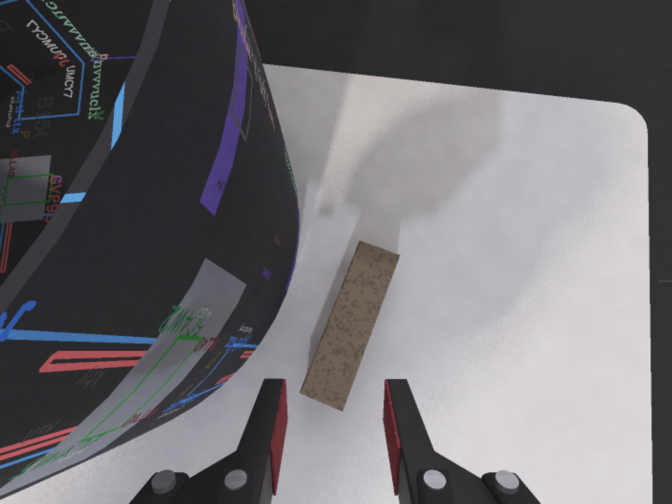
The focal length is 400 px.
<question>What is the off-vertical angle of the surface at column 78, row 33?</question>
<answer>around 3 degrees</answer>
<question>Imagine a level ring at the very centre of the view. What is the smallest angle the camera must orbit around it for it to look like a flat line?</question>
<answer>around 76 degrees</answer>
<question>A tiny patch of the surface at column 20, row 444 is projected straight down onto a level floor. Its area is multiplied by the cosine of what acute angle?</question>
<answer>around 89 degrees</answer>
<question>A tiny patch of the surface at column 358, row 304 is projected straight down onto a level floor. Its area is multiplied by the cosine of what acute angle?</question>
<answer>around 0 degrees</answer>
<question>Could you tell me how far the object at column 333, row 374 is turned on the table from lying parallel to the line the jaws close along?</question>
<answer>around 68 degrees</answer>
